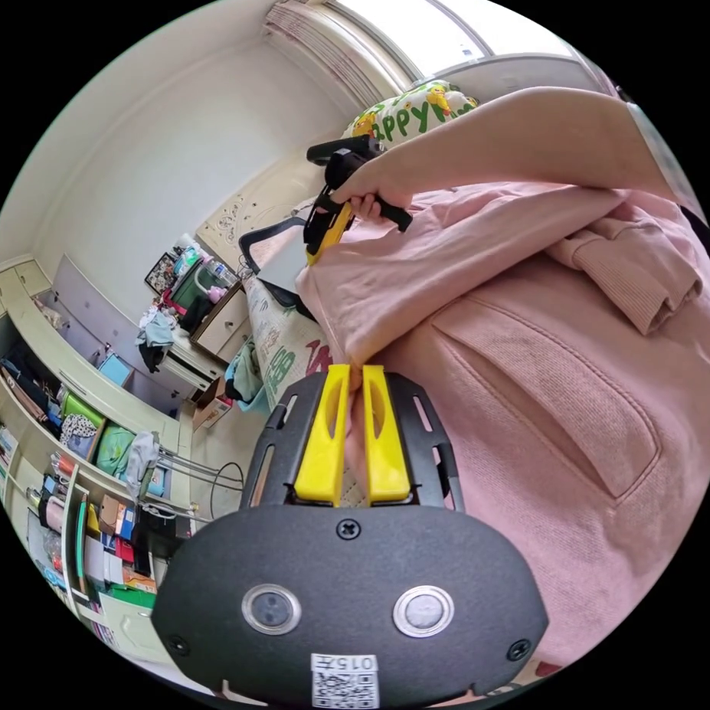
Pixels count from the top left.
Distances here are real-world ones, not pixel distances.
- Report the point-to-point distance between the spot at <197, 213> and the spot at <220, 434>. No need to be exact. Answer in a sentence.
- distance from the spot at <197, 213> to the spot at <220, 434> is roughly 2.5m
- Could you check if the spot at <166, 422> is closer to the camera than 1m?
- no
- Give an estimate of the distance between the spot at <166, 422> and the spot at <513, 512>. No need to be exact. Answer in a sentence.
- Measured point to point, the spot at <166, 422> and the spot at <513, 512> are 2.8m apart.
